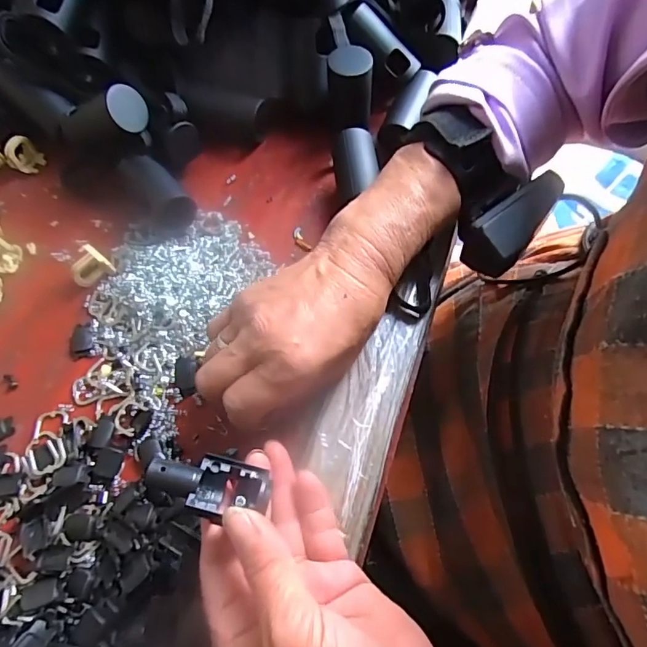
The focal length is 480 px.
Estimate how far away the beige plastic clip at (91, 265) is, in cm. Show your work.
Edge pixels: (81, 246), (115, 274)
Real size ~ 2.9 cm
Size in pixels = sqrt((115 - 81)**2 + (274 - 246)**2) = 44 px
Distance from the camera = focal length * real size / size in pixels = 480 * 2.9 / 44 = 31.6 cm
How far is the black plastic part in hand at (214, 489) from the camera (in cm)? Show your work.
Edge pixels: (145, 470), (267, 505)
Real size ~ 5.6 cm
Size in pixels = sqrt((267 - 145)**2 + (505 - 470)**2) = 127 px
Distance from the camera = focal length * real size / size in pixels = 480 * 5.6 / 127 = 21.2 cm
